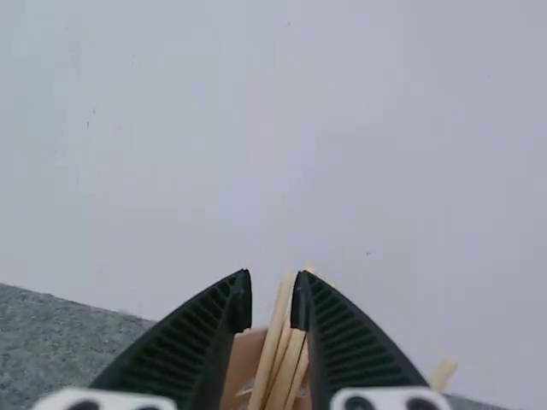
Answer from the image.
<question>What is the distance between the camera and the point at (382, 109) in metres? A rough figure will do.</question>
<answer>0.30 m.</answer>
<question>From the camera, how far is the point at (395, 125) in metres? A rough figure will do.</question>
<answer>0.30 m.</answer>
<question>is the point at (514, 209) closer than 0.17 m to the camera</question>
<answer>No.</answer>
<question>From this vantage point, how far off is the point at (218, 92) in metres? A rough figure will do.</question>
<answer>0.30 m.</answer>
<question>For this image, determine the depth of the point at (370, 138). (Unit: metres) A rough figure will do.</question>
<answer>0.31 m.</answer>
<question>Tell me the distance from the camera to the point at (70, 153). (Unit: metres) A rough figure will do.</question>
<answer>0.33 m.</answer>
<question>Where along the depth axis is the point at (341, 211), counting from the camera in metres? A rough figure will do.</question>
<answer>0.33 m.</answer>
